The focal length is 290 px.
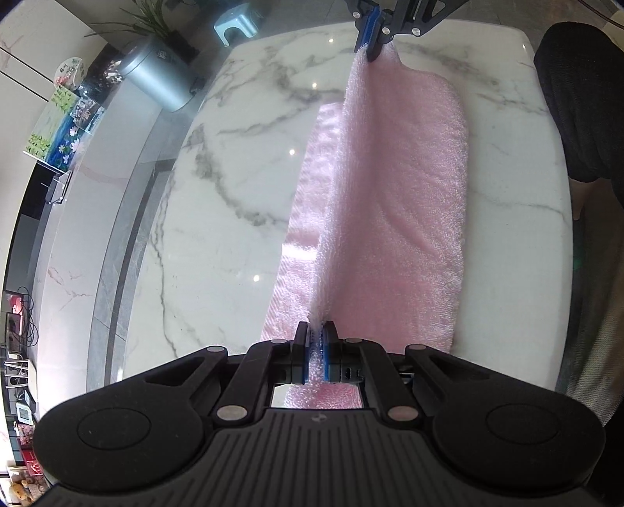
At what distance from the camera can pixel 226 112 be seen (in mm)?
420

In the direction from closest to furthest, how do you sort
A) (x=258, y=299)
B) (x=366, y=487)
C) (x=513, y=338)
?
(x=366, y=487) < (x=513, y=338) < (x=258, y=299)

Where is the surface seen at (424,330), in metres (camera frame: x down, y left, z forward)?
(0.060, -0.091, 0.231)

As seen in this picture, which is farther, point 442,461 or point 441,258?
point 441,258

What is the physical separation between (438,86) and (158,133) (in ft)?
4.46

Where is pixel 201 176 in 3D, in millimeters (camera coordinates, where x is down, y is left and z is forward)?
(-125, 172, 400)

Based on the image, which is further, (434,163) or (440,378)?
(434,163)

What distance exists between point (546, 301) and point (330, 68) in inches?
16.18

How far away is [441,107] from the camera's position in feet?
0.85

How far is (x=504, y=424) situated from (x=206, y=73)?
1615 millimetres

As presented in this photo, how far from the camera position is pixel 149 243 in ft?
1.35

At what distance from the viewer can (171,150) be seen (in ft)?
3.60

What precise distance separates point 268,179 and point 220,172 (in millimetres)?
88

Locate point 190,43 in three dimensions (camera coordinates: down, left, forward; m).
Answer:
(-1.406, 0.816, 1.369)

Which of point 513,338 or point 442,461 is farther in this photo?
point 513,338

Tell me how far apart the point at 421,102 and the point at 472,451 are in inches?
12.09

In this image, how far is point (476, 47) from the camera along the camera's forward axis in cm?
29.1

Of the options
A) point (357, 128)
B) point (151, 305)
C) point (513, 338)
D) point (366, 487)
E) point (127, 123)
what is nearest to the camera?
point (366, 487)

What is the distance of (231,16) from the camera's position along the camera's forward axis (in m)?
1.04

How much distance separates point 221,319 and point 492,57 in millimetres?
510

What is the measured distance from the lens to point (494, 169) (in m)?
0.26

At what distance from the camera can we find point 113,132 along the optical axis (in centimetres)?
101.6

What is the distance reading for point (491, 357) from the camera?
221mm
